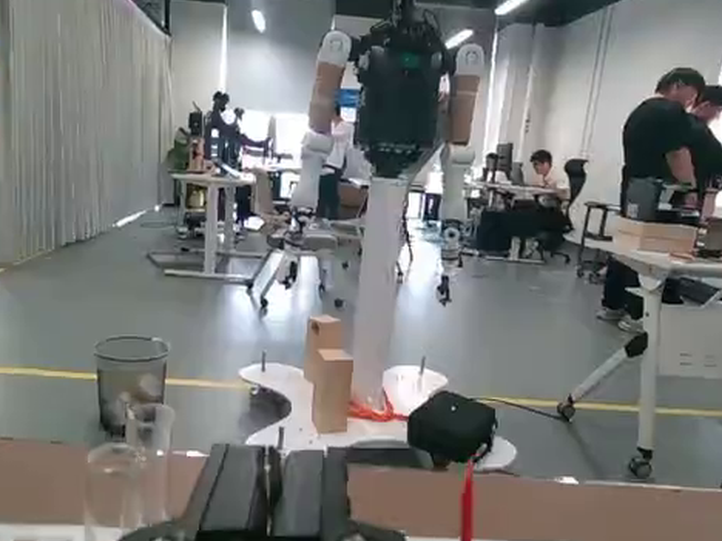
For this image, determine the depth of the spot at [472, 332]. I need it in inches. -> Approximately 145.6 inches.
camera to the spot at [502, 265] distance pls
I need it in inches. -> It's about 247.7 inches away.
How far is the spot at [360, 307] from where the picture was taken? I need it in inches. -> I'd say 81.0 inches.
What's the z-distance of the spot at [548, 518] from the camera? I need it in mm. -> That's 415 millimetres.
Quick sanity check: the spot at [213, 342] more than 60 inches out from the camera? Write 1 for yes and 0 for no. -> 1
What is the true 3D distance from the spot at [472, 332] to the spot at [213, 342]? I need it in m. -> About 1.594 metres.
